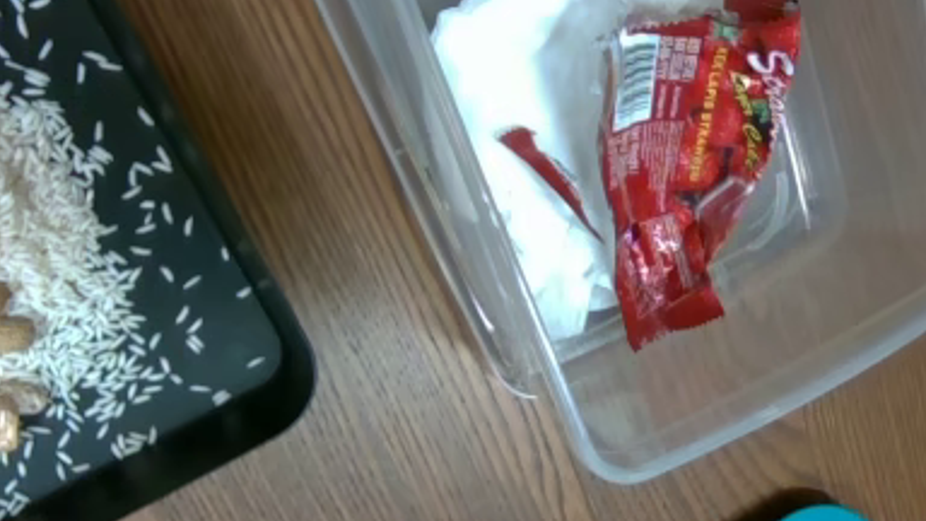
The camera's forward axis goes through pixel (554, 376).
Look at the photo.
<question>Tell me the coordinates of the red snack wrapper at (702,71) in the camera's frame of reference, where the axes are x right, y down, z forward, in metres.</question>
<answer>0.051, -0.105, 0.268</answer>
